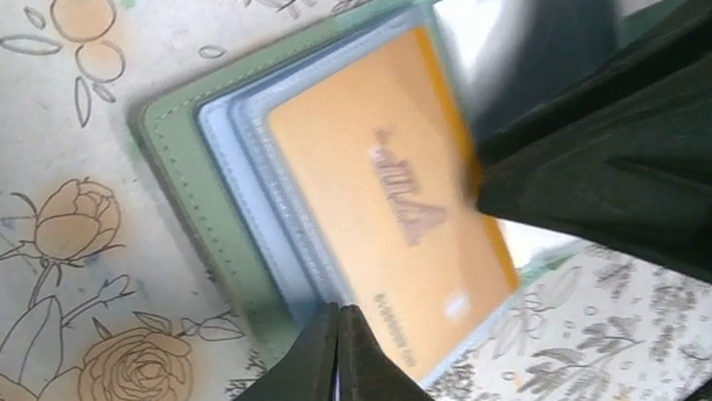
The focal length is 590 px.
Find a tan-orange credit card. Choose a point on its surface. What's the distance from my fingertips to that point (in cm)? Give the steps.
Where the fingertips would meet: at (339, 316), depth ~ 14.9 cm
Tan-orange credit card: at (375, 140), depth ~ 15.2 cm
Ahead = object depth - fingertip depth = 15.2 - 14.9 = 0.3 cm
Right of the fingertips ~ 0.9 cm
Down from the fingertips ~ -4.5 cm
Straight-line distance = sqrt(ahead**2 + right**2 + down**2) = sqrt(0.3**2 + 0.9**2 + (-4.5)**2) = 4.6 cm
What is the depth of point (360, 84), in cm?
15.0
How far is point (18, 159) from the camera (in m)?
0.119
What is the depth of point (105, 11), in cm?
12.5
